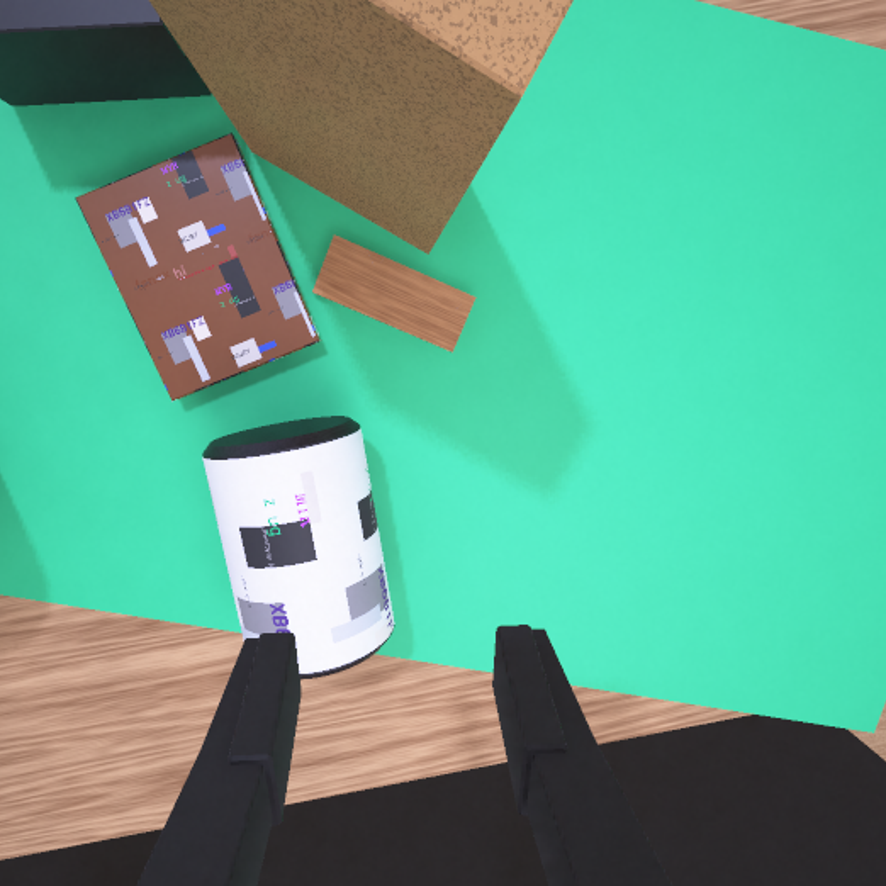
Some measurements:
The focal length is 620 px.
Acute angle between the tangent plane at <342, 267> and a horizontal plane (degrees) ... 0 deg
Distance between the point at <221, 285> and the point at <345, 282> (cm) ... 6.0 cm
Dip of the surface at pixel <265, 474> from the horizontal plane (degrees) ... 5 deg
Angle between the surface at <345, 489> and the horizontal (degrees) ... 48 deg
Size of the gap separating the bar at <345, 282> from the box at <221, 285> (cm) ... 0.6 cm
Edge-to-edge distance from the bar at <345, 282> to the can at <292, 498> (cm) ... 5.2 cm
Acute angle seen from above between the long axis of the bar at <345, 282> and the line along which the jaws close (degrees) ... 24 deg
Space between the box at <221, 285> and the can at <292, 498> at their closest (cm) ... 2.7 cm
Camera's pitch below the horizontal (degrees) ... 79 deg
